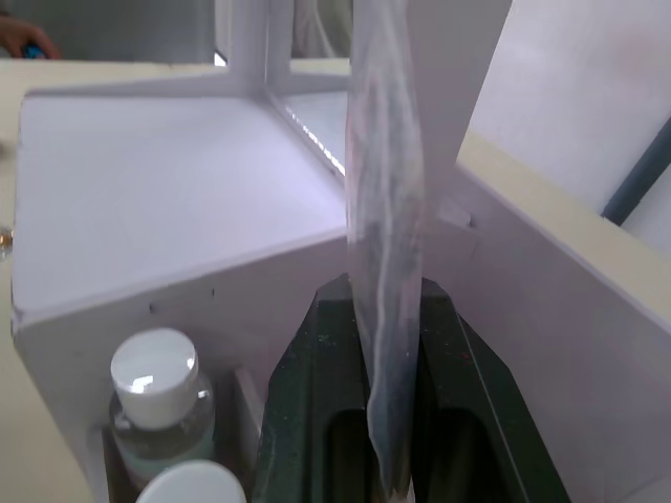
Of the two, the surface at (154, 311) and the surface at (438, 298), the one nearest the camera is the surface at (438, 298).
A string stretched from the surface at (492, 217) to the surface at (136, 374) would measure 15.3 cm.
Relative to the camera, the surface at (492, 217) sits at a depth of 18.6 cm.
